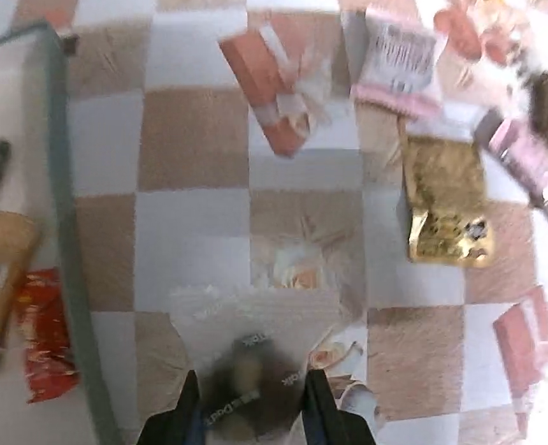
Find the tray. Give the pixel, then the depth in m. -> (54, 206), 0.179 m
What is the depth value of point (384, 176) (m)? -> 0.225 m
